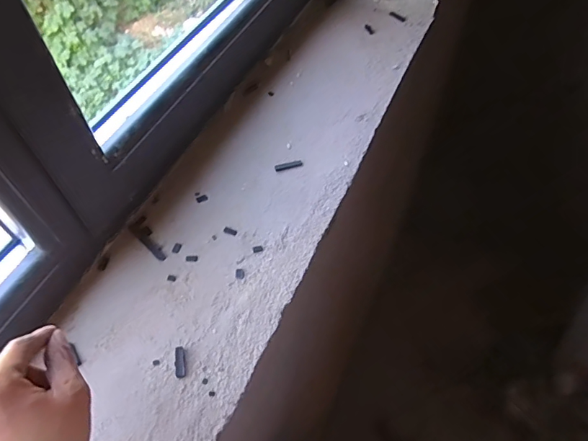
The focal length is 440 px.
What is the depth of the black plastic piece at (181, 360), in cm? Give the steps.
Opposite edges: (179, 346), (180, 378)
Real span ≈ 3.3 cm
Span in the image = √((180 − 179)² + (378 − 346)²) = 32 px
Distance = focal length × real span / span in the image = 440 × 3.3 / 32 = 45.4 cm
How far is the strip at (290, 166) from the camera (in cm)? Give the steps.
Opposite edges: (274, 169), (302, 162)
Real span ≈ 4.0 cm
Span in the image = √((302 − 274)² + (169 − 162)²) = 29 px
Distance = focal length × real span / span in the image = 440 × 4.0 / 29 = 60.7 cm
